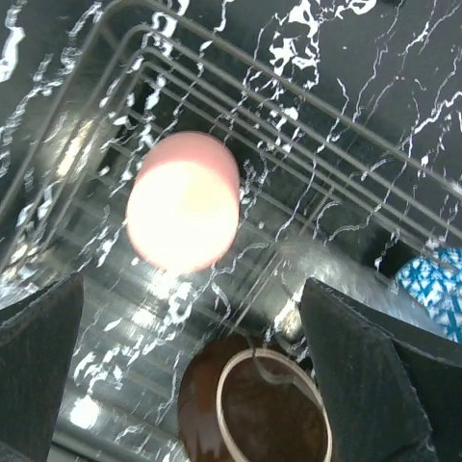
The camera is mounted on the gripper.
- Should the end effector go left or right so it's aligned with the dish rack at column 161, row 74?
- left
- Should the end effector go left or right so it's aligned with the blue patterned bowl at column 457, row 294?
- right
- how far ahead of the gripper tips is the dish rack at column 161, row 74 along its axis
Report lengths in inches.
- approx. 9.4 in
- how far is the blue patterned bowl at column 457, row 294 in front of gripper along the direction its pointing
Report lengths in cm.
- approx. 8.1 cm
